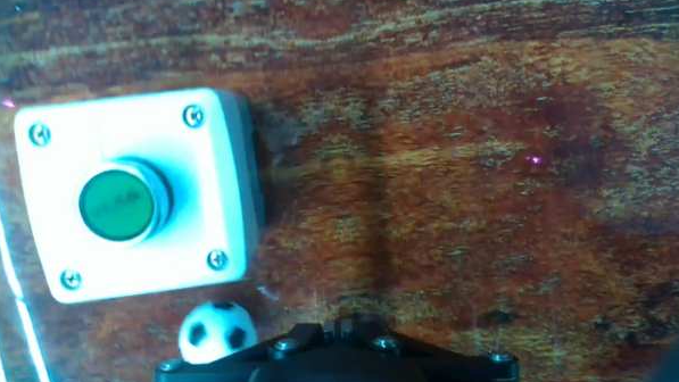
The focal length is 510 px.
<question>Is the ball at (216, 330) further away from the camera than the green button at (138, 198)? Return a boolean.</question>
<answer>true</answer>
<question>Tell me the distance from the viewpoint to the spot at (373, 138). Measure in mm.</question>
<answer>256 mm</answer>
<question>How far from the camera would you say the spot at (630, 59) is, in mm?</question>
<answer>255 mm</answer>
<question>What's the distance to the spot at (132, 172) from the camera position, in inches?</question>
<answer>6.8 in</answer>
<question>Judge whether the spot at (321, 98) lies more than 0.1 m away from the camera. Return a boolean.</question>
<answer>true</answer>
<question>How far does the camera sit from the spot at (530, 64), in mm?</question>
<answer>253 mm</answer>
